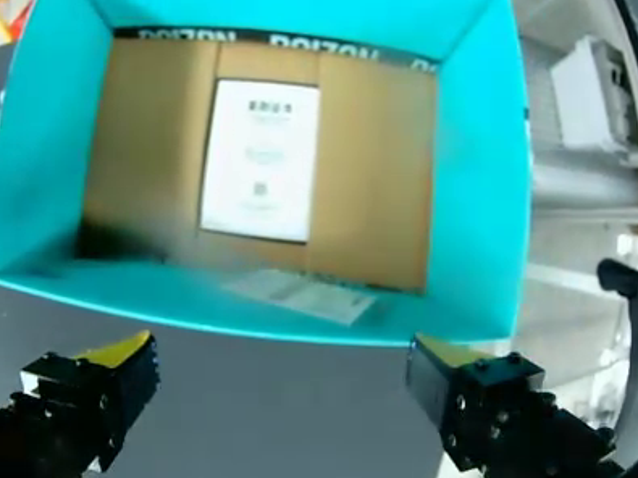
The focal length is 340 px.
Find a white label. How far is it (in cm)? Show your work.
Location: (260, 157)
Opposite edges: (253, 236), (267, 81)
Span in pixels = √((267 - 253)² + (236 - 81)²) = 156 px
Physical span ≈ 16.3 cm
Distance from the camera = focal length × physical span / span in pixels = 340 × 16.3 / 156 = 35.5 cm
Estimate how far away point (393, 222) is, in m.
0.341
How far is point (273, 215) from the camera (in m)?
0.343
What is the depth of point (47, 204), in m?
0.268
